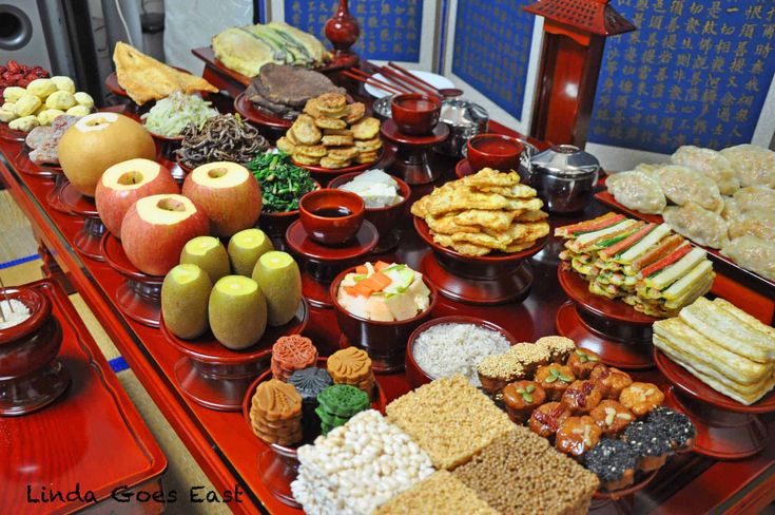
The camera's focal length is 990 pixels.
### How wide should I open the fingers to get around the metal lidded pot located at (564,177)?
8.2 centimeters.

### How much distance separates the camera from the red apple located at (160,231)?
93.6 centimeters.

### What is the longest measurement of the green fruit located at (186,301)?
6.4 centimeters.

